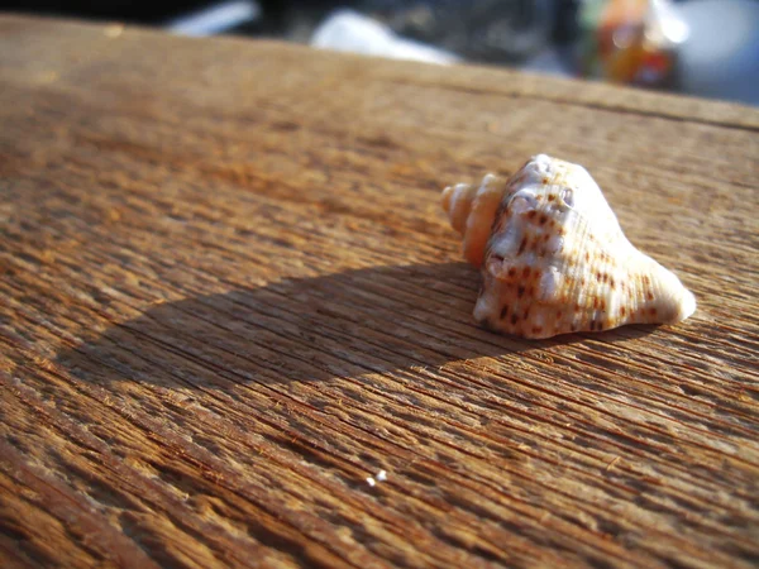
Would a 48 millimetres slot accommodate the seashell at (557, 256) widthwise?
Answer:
Yes
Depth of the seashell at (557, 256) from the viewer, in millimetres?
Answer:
111 millimetres
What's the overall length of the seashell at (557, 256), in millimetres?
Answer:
33 millimetres
